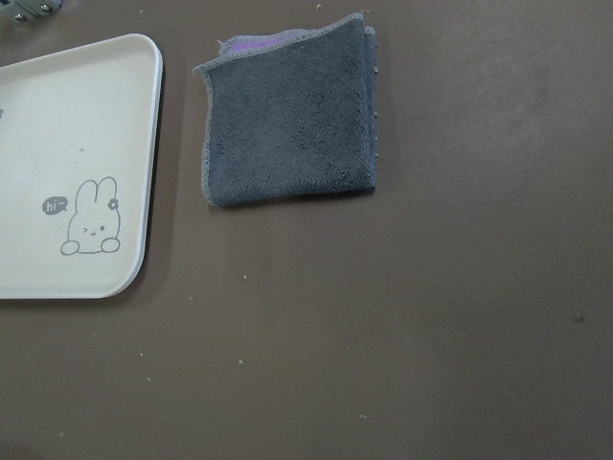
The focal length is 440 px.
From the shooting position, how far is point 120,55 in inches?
15.48

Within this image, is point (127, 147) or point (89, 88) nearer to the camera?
point (127, 147)

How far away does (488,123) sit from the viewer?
273 mm

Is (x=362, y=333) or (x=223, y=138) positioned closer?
(x=362, y=333)

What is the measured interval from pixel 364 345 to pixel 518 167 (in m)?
0.140

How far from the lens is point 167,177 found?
34.8 cm

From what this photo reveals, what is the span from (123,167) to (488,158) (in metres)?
0.278

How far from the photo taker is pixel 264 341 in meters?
0.291

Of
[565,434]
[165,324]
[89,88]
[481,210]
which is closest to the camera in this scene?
[565,434]

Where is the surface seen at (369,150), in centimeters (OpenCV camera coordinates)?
(3.9, -5.0, 28.2)

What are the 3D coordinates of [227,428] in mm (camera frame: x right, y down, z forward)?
(-52, 130, 287)

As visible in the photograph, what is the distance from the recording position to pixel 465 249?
0.261 meters

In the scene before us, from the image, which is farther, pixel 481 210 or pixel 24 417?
pixel 24 417

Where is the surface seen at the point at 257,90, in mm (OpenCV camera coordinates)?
(-37, -101, 326)

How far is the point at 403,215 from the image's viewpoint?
0.278 m

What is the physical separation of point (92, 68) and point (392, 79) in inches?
10.87

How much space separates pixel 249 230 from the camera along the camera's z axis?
1.026 ft

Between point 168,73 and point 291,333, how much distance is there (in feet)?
0.790

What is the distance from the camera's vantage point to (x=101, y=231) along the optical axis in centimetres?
35.6

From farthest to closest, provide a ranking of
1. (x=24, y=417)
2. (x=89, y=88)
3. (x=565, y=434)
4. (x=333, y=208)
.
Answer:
(x=89, y=88) > (x=24, y=417) > (x=333, y=208) > (x=565, y=434)

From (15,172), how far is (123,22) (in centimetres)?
17.0

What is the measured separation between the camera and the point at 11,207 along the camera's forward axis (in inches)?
15.68

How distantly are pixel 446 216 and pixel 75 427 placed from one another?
30.5 centimetres
